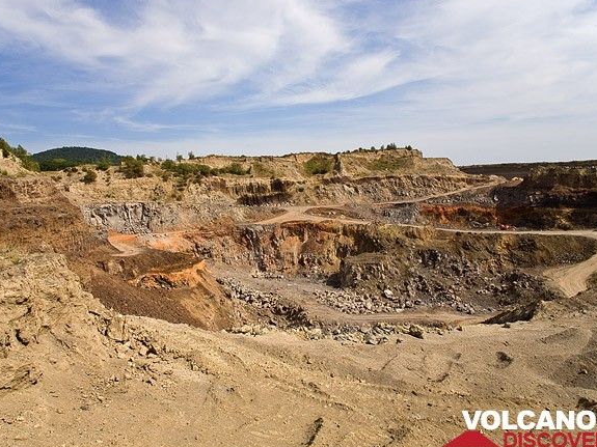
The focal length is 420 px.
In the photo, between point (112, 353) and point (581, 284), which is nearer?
point (112, 353)

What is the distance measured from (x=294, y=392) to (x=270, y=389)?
0.50 meters

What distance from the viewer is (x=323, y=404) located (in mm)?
8417

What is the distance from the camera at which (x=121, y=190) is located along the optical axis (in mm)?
33686

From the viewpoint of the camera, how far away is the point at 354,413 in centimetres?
826

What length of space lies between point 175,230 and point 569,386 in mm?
25380

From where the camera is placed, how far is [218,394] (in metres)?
7.97

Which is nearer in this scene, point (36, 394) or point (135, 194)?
point (36, 394)

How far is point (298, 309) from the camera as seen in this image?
21.8 m

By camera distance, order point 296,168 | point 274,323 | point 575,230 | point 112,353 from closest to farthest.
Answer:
1. point 112,353
2. point 274,323
3. point 575,230
4. point 296,168

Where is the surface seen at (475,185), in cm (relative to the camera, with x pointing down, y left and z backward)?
(-460, -2095, -5090)

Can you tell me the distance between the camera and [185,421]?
6.99 metres

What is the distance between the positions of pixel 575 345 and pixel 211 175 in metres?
34.3

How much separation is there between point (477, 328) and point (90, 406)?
41.5ft

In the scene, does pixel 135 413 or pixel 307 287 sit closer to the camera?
pixel 135 413

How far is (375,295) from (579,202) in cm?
2275

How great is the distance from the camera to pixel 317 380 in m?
9.52

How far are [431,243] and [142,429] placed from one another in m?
25.8

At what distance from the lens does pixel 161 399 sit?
7366 mm

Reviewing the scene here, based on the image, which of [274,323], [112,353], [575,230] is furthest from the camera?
[575,230]

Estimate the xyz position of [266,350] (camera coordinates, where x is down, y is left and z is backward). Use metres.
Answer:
(3.31, 0.85, -10.92)

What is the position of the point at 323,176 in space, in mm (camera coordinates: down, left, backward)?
(-5452, -2855, -48727)

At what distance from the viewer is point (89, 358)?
7561mm
